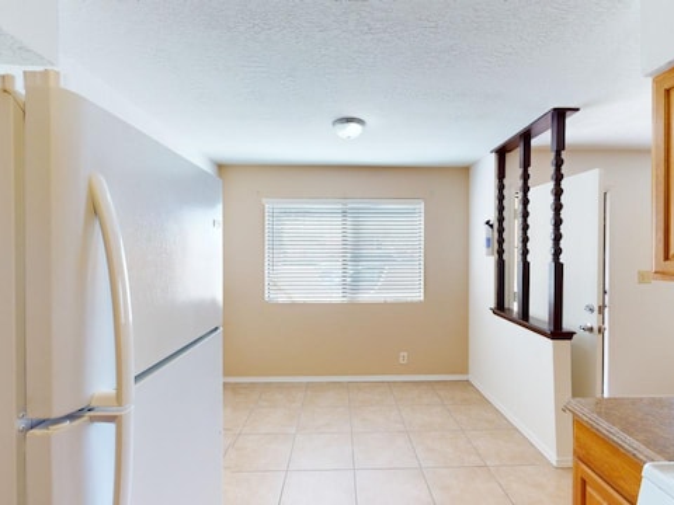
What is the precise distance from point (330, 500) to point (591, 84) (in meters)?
2.78

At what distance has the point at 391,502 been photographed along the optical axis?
7.65 feet

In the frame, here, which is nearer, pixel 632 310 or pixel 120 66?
pixel 120 66

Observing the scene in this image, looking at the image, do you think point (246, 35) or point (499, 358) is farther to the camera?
point (499, 358)

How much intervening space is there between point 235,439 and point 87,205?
2.85 m

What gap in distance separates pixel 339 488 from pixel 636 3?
2779 millimetres

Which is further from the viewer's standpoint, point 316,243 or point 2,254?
point 316,243

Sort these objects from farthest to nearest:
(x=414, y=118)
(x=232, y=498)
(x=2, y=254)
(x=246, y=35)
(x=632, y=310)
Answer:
(x=632, y=310)
(x=414, y=118)
(x=232, y=498)
(x=246, y=35)
(x=2, y=254)

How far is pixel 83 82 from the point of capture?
211cm

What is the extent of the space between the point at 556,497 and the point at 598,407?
4.07ft

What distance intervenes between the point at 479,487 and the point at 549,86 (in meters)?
2.38

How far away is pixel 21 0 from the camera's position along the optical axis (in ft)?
4.43

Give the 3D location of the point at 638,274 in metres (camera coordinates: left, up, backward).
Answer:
(-2.54, -0.18, -3.41)

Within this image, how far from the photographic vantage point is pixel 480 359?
406 centimetres

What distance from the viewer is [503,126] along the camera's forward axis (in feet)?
9.90

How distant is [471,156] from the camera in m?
3.97

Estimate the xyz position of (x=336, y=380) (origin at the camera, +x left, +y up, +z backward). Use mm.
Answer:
(4, -1377, -4424)

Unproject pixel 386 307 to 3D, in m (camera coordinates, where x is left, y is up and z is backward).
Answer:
(-0.54, -0.60, -4.45)

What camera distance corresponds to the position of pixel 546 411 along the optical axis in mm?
2758

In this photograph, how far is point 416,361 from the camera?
445cm

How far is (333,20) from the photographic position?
64.7 inches

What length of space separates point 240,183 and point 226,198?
0.22 meters

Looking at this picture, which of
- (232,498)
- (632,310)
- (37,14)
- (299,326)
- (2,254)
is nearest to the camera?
(2,254)
